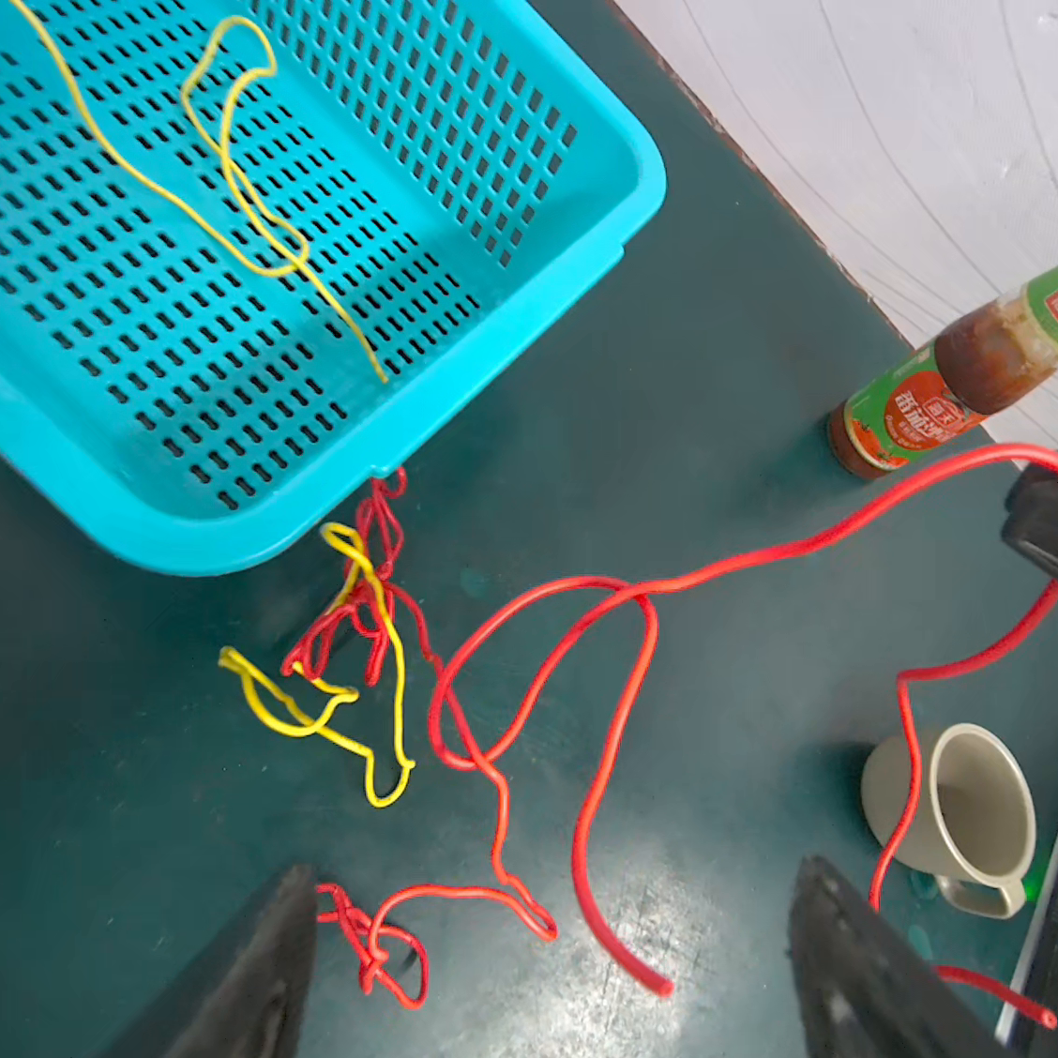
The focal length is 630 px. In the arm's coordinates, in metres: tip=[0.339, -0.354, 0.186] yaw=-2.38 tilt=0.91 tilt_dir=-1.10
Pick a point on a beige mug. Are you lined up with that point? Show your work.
Beige mug: pixel (977, 877)
Spot straight below the gripper: (382, 854)
Offset right in the picture: about 0.254 m
Offset up in the picture: about -0.012 m
Picture right, in the arm's axes = (cos(yaw), sin(yaw)) = (cos(-2.38), sin(-2.38)) = (-0.724, -0.690)
Picture up, in the arm's axes = (-sin(yaw), cos(yaw)) = (0.690, -0.724)
Move = offset right * picture right + offset up * picture up = 0.254 * (-0.724, -0.690) + (-0.012) * (0.690, -0.724) = (-0.192, -0.167) m
Target = tip + move = (0.339, -0.354) + (-0.192, -0.167) = (0.147, -0.521) m
Distance to move = sqrt((-0.192)^2 + (-0.167)^2) = 0.254 m
Lined up (within 0.02 m)? 0.254 >= 0.02, so no
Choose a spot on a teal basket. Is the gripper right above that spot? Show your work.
Teal basket: pixel (171, 385)
Spot straight below the gripper: (382, 854)
Offset right in the picture: about -0.106 m
Offset up in the picture: about 0.173 m
Picture right, in the arm's axes = (cos(yaw), sin(yaw)) = (cos(-2.38), sin(-2.38)) = (-0.724, -0.690)
Picture up, in the arm's axes = (-sin(yaw), cos(yaw)) = (0.690, -0.724)
Move = offset right * picture right + offset up * picture up = -0.106 * (-0.724, -0.690) + 0.173 * (0.690, -0.724) = (0.196, -0.052) m
Target = tip + move = (0.339, -0.354) + (0.196, -0.052) = (0.535, -0.406) m
Distance to move = sqrt(0.196^2 + (-0.052)^2) = 0.203 m
Lined up (within 0.02 m)? 0.203 >= 0.02, so no
